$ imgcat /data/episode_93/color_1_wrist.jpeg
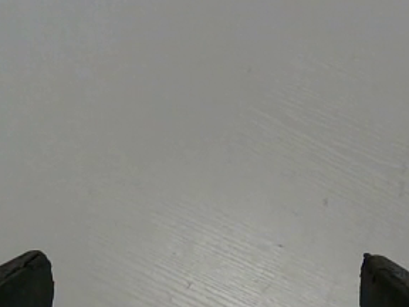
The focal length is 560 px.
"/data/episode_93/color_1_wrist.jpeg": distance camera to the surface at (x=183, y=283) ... 395 millimeters
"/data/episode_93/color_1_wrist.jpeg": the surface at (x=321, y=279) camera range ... 404 millimeters
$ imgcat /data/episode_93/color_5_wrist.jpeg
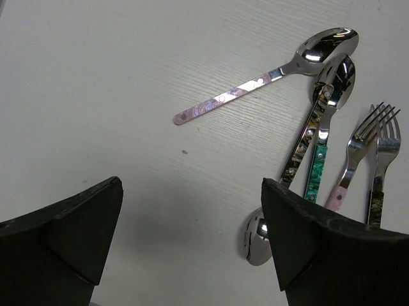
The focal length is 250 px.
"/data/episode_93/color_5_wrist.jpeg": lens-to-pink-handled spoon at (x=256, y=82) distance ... 277 millimeters
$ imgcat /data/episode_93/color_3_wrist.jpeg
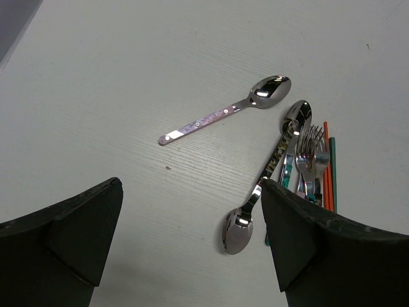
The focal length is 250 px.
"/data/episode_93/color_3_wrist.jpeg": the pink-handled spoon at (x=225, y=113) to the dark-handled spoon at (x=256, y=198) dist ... 127 millimeters
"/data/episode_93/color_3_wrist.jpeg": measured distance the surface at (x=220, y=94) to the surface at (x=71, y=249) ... 316 millimeters
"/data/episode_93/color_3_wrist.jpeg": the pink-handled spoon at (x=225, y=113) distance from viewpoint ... 360 millimeters
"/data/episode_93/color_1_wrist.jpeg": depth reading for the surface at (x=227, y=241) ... 410 millimeters
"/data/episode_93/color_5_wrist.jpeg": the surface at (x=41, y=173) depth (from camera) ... 289 millimeters
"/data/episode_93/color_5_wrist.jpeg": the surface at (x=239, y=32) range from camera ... 279 millimeters
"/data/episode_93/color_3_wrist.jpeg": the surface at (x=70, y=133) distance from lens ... 328 millimeters
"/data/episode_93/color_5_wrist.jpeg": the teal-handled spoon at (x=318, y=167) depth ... 275 millimeters
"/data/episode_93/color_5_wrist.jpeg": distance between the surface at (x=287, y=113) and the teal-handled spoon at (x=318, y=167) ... 68 millimeters
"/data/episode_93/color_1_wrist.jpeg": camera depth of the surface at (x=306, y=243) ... 415 millimeters
